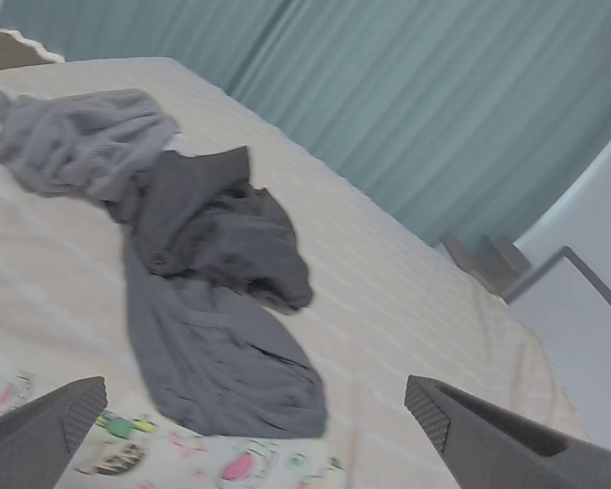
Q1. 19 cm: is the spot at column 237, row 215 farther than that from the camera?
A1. yes

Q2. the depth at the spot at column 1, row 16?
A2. 112.6 cm or so.

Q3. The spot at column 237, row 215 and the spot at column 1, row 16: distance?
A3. Straight line: 232.9 cm.

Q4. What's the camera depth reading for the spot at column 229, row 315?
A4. Approximately 32.7 cm.

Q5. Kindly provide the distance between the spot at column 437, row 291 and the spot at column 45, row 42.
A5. That's roughly 233.1 cm.

